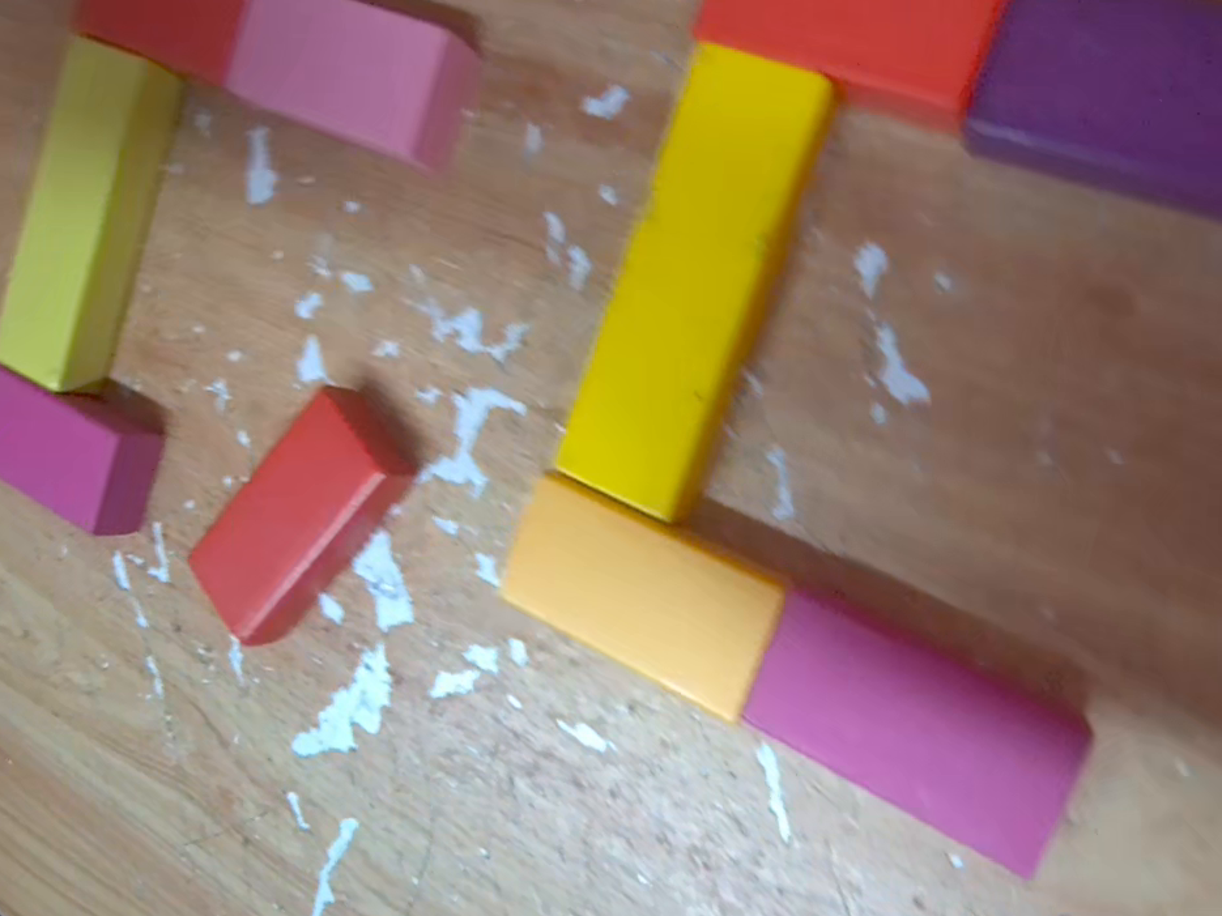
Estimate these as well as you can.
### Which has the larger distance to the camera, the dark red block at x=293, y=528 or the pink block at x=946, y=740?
the dark red block

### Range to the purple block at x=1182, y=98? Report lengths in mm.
about 154 mm

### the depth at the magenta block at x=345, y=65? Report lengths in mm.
about 213 mm

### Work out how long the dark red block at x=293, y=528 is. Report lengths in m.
about 0.063 m

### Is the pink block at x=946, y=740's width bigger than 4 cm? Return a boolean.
false

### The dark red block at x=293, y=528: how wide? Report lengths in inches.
about 1.3 in

